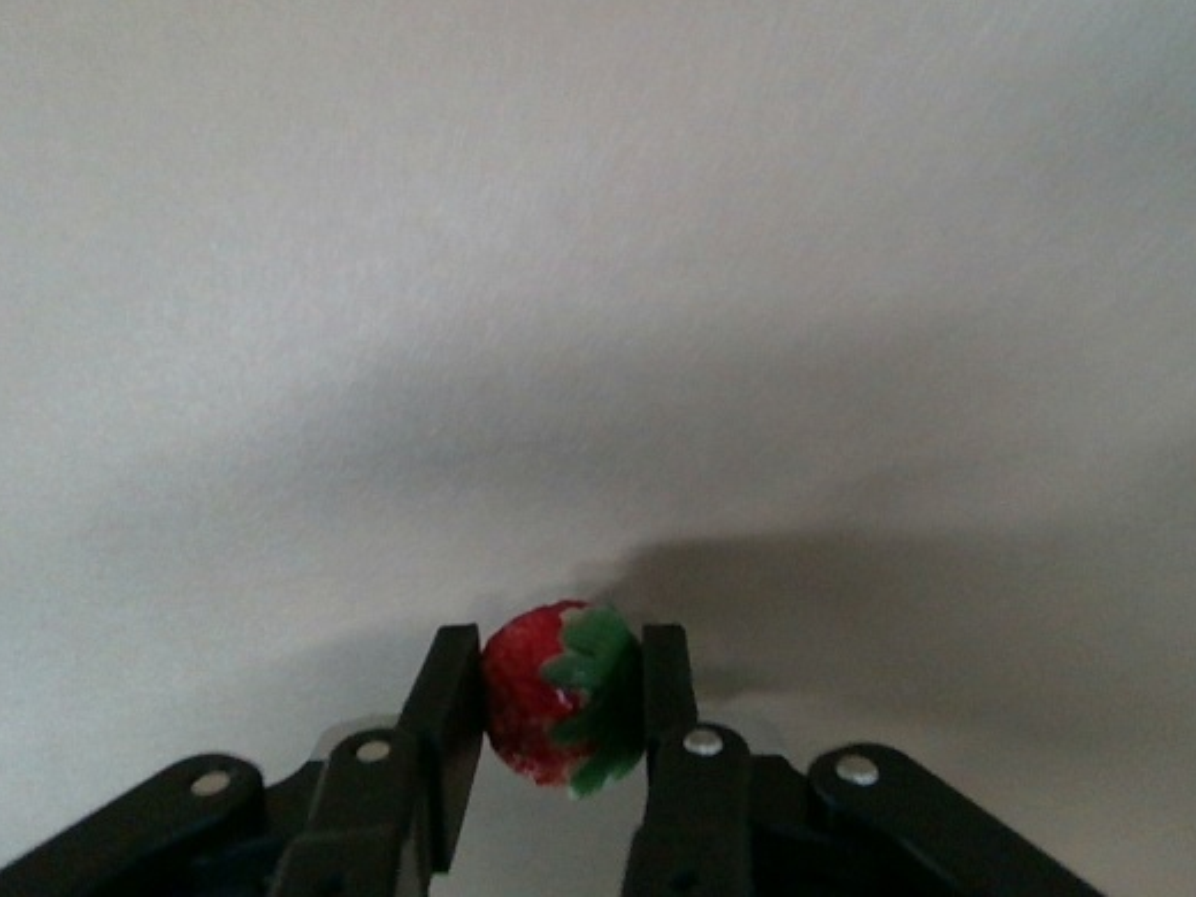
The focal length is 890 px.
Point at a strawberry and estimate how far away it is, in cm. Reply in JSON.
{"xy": [560, 668], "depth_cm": 14.6}
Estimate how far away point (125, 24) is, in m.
0.20
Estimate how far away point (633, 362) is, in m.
0.17
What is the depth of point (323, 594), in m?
0.20
